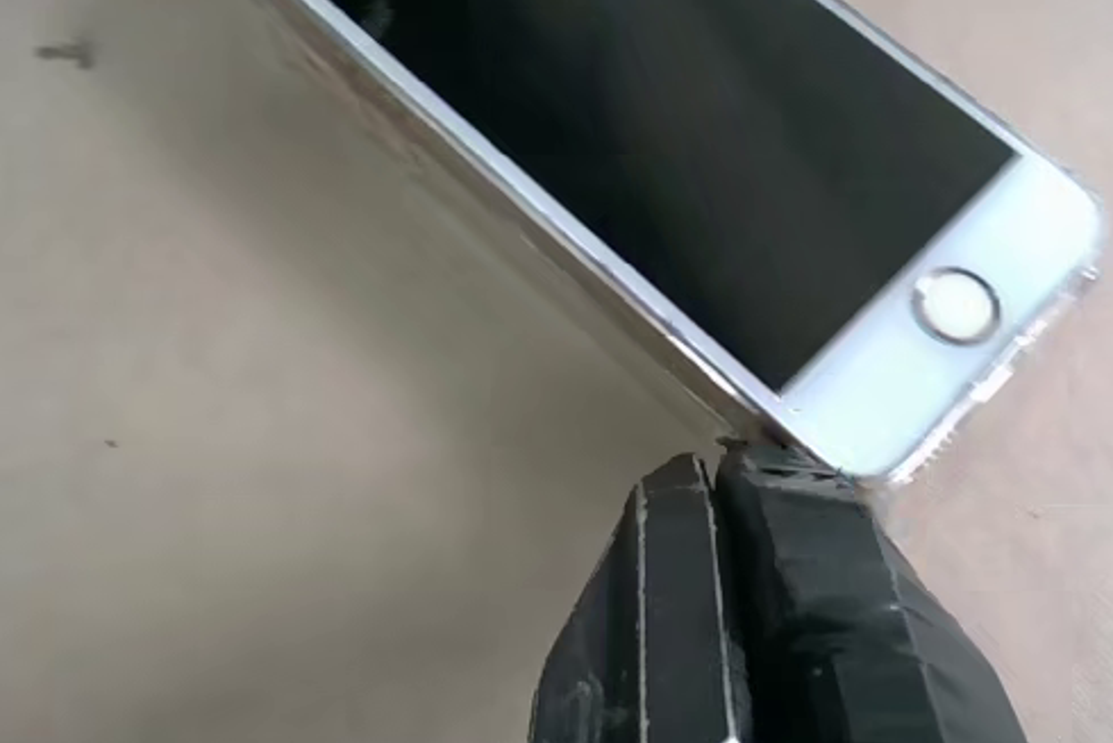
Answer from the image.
Estimate the home button at (957, 307)'s real width, not how big it looks in the image. Roughly is fine.
=> Approximately 10 millimeters.
What's the camera's distance to the home button at (957, 307)? Roughly is fine.
=> Maybe 105 millimeters.
